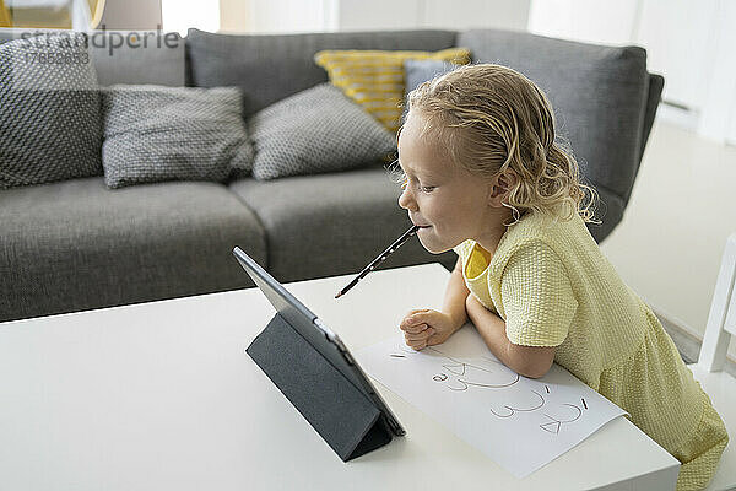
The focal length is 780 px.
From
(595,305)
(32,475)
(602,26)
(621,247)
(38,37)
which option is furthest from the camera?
(602,26)

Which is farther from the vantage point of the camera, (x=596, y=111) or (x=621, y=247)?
(x=621, y=247)

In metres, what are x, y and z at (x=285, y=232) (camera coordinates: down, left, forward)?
(-0.03, 0.22, 2.07)

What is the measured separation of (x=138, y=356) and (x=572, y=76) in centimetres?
163

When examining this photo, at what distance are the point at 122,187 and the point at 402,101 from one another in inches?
37.2

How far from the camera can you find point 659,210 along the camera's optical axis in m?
3.22

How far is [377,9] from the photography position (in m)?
3.72

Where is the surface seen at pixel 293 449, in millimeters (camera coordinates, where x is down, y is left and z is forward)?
(232, 84, 886)

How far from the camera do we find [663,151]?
3703mm

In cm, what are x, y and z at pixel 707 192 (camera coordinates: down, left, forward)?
(-22, -140, 321)

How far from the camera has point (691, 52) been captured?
3.68 m

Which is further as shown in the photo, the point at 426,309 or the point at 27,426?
the point at 426,309

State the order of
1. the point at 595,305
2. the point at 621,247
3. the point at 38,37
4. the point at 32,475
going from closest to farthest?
the point at 32,475, the point at 595,305, the point at 38,37, the point at 621,247

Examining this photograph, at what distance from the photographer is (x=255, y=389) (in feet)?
3.31

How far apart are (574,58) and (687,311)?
2.94 feet

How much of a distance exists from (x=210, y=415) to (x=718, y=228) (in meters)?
2.53

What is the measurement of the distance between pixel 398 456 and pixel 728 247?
0.69 meters

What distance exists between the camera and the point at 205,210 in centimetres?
204

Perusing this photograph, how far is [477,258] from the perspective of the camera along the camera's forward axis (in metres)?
1.16

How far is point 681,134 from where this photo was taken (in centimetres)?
380

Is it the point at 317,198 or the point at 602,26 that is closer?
the point at 317,198

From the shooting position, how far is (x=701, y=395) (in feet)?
3.85

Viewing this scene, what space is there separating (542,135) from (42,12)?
295cm
